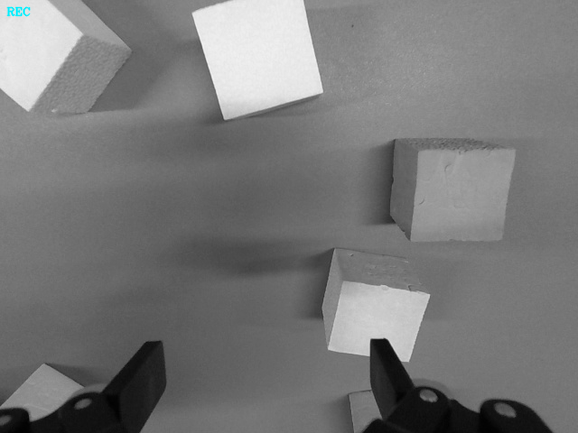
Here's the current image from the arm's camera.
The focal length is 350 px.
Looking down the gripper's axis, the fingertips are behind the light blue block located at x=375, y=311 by 7.7 centimeters.
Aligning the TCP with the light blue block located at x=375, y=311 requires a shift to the right.
